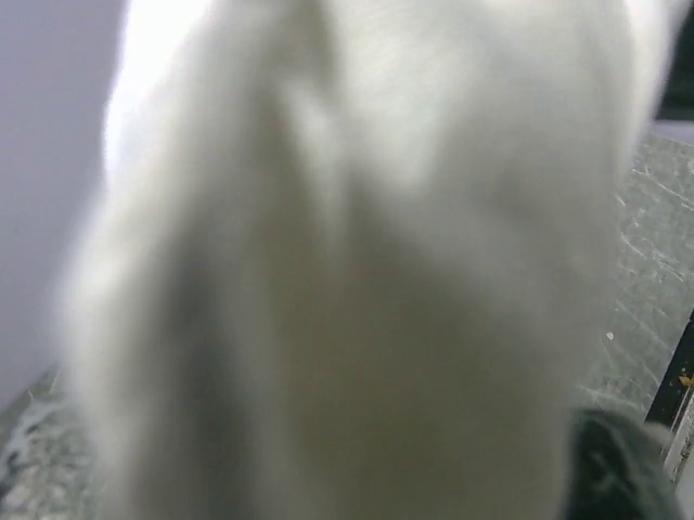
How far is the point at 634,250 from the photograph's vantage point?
0.635 m

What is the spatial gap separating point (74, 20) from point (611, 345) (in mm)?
755

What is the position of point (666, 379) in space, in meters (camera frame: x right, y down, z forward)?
(0.408, 0.149, 0.534)

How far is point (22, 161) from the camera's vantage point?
18.86 inches

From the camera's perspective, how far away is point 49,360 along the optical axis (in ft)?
2.100

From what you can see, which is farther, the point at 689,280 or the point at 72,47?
the point at 689,280

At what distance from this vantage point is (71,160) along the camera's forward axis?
521mm

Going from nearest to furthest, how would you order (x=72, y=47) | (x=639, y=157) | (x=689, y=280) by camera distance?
(x=72, y=47) → (x=689, y=280) → (x=639, y=157)

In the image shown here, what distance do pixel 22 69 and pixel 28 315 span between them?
324mm

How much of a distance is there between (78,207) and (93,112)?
5.04 inches

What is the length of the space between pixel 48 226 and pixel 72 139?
0.119 meters

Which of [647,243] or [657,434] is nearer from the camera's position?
[657,434]

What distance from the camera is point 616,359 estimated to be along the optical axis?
21.71 inches

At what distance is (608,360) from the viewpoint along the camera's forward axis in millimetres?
552

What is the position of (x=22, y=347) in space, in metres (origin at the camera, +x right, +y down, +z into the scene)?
(-0.457, 0.119, 0.593)

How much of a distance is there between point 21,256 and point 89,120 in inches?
7.56

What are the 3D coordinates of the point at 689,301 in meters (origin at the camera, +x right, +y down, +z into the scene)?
(0.477, 0.054, 0.583)

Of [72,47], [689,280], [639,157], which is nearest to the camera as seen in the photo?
[72,47]

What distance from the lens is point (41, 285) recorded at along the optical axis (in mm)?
571

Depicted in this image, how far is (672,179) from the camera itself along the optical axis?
70.2 centimetres

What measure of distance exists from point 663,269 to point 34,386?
0.949m

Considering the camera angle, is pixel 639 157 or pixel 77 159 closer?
pixel 77 159

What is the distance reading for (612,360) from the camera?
0.551 meters
